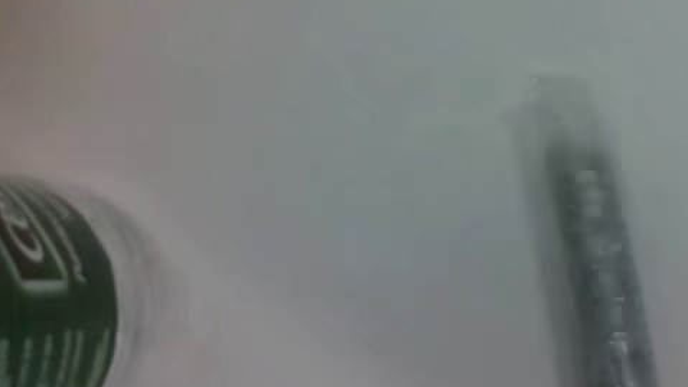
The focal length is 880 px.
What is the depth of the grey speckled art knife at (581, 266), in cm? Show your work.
Physical size ≈ 1.9 cm
Edges: (545, 273), (632, 257)
Size in the image = √((632 − 545)² + (273 − 257)²) = 88 px
Distance = focal length × physical size / size in the image = 880 × 1.9 / 88 = 19.0 cm
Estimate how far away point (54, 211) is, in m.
0.164
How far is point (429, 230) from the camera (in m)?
0.197
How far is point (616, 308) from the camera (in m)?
0.191
